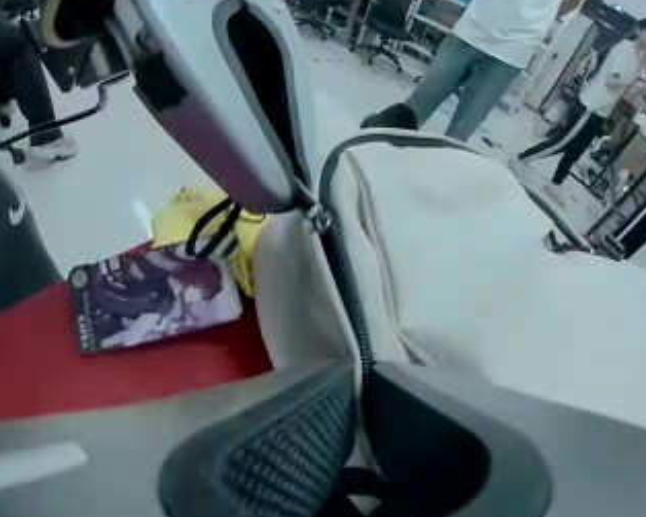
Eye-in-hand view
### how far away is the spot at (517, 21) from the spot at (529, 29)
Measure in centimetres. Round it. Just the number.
7

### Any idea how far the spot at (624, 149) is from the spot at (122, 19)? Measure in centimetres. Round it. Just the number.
373

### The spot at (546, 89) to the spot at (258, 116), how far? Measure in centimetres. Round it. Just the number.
500

